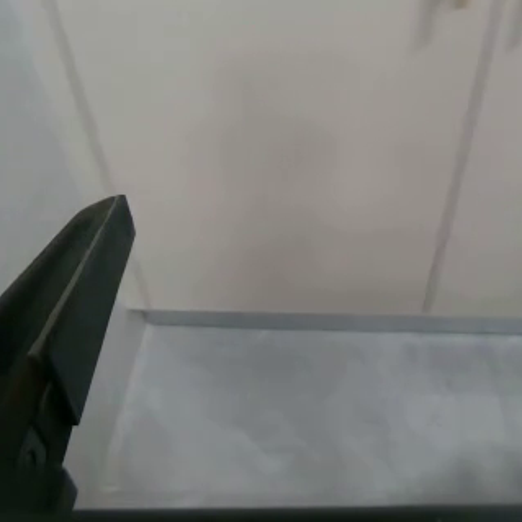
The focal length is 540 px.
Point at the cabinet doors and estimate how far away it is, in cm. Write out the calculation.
Pixel: (311, 113)
Endpoints: (99, 122), (460, 122)
Span in the image = 460 − 99 = 361 px
Actual span ≈ 36.5 cm
Depth = focal length × actual span / span in the image = 540 × 36.5 / 361 = 54.6 cm
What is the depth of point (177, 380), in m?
0.797
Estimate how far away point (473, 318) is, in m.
0.755
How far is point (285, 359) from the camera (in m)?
0.820
